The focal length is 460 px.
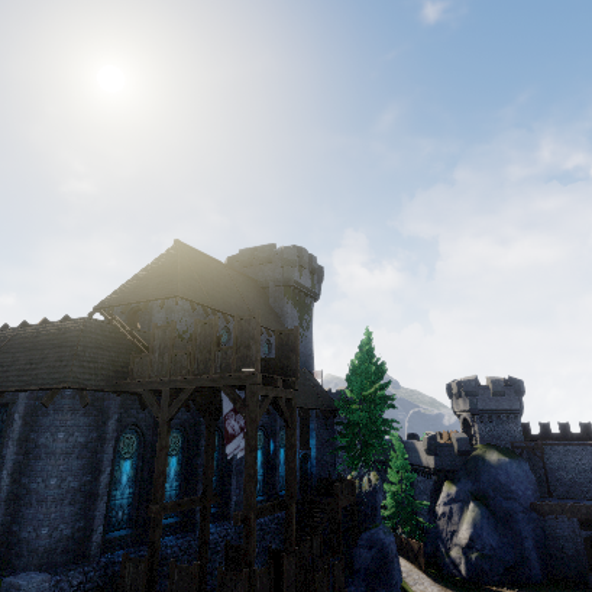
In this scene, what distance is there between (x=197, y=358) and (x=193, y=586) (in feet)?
23.4

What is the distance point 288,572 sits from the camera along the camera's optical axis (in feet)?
57.0

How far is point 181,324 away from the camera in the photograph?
29.0m

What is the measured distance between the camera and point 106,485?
18.9m

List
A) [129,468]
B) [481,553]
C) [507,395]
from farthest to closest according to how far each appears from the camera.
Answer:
1. [507,395]
2. [481,553]
3. [129,468]

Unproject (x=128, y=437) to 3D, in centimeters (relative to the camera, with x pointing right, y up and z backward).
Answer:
(-716, -590, -2069)

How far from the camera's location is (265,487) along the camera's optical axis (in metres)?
30.1

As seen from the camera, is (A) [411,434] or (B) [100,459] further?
(A) [411,434]

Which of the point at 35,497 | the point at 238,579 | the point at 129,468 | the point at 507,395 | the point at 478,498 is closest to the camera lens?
the point at 238,579

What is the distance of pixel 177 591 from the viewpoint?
1631 cm

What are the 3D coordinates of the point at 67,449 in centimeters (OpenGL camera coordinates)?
(-843, -552, -1794)

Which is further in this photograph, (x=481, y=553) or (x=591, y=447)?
(x=591, y=447)

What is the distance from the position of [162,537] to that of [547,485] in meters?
41.8

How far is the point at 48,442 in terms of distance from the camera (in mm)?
17921

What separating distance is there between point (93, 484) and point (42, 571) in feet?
9.49

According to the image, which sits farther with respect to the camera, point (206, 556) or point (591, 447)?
point (591, 447)

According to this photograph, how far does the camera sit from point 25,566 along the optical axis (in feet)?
55.6

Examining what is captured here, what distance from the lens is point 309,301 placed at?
4640 cm

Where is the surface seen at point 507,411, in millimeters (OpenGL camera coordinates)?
(23112, -12319, -52882)

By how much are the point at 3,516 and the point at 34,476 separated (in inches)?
58.4

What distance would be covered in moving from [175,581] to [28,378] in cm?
932

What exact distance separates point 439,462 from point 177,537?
37.5 meters

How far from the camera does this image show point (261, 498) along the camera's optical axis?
29363 millimetres
